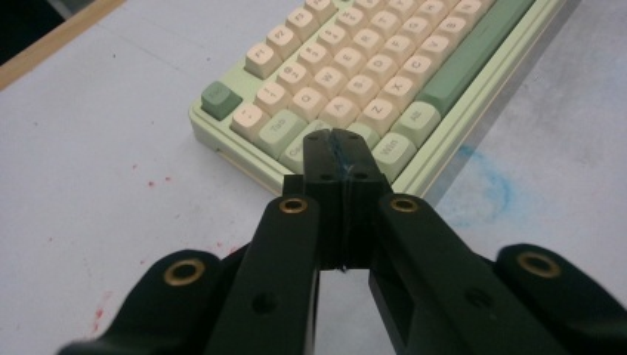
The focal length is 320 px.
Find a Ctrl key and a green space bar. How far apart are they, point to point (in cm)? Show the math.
Ctrl key: at (221, 99), depth ≈ 18.5 cm
Green space bar: at (445, 88), depth ≈ 16.8 cm
Difference across the image ≈ 12.3 cm
Depth difference = 18.5 − 16.8 = 1.7 cm
Straight-line distance = √(difference across the image² + depth difference²) = √(12.3² + 1.7²) = 12.4 cm
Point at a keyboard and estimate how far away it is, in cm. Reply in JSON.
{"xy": [391, 70], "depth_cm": 18.2}
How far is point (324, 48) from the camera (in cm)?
19.4
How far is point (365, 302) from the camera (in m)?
0.15
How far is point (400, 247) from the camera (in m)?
0.07
